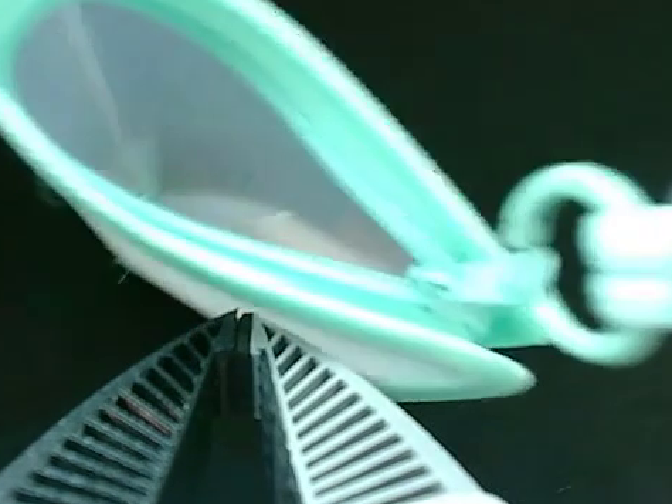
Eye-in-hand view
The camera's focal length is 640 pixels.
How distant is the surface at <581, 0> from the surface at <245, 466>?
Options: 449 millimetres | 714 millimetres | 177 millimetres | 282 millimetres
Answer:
282 millimetres
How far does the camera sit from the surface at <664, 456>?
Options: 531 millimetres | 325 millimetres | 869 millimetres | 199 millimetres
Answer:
325 millimetres
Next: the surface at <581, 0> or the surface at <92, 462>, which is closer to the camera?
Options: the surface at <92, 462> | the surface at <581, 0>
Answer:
the surface at <92, 462>
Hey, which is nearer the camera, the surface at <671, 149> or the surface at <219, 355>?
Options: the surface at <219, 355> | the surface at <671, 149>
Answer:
the surface at <219, 355>
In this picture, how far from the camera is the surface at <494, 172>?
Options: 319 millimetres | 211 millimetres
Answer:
319 millimetres
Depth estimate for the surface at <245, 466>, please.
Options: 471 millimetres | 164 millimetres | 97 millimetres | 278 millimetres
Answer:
278 millimetres
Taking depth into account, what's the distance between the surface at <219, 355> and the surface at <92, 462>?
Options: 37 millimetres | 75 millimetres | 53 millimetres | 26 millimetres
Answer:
37 millimetres
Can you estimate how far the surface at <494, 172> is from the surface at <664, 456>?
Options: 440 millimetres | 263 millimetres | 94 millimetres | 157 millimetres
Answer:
157 millimetres
